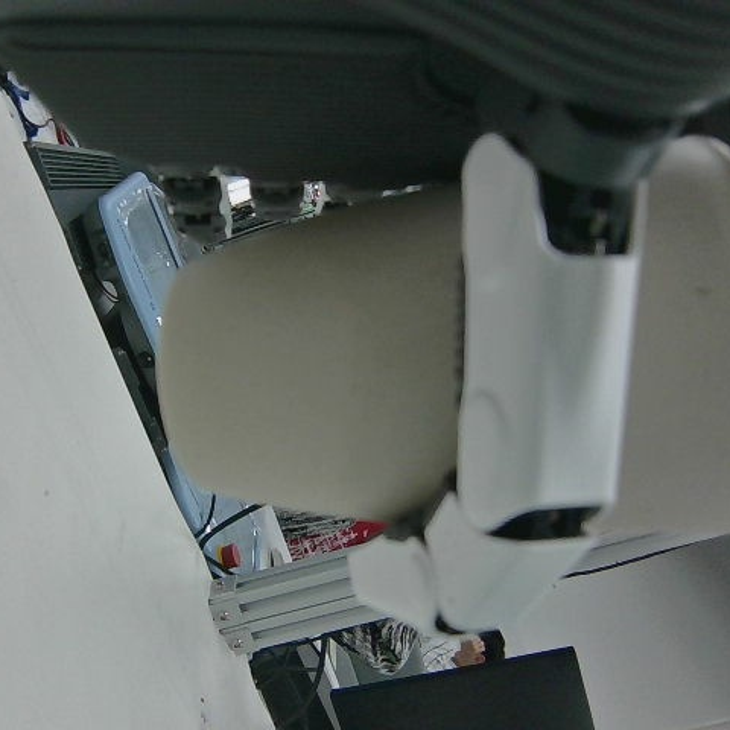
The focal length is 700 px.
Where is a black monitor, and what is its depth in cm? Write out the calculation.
Position in the image: (536, 691)
Endpoints: (347, 688), (583, 688)
Size in the image = 583 - 347 = 236 px
True size ≈ 29.0 cm
Depth = focal length · true size / size in the image = 700 · 29.0 / 236 = 86.0 cm
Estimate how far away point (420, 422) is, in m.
0.10
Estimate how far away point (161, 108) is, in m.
0.08
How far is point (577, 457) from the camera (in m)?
0.08
